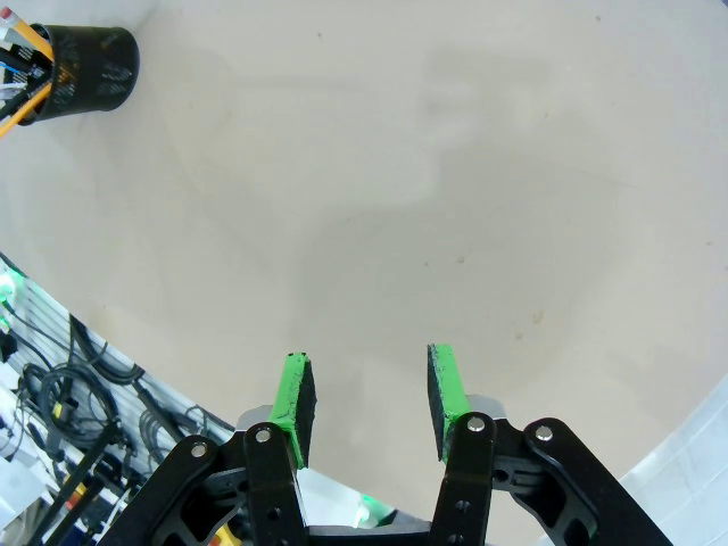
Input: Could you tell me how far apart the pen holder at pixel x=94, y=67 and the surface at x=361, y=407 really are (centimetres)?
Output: About 37.7 cm.
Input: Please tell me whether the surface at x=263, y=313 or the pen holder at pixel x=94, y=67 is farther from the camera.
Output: The surface at x=263, y=313.
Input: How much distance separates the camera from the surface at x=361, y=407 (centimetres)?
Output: About 37.6 cm.
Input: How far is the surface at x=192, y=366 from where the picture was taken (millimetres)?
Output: About 400 mm.
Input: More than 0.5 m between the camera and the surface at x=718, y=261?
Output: No.
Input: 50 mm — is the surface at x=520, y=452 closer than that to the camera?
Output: No.
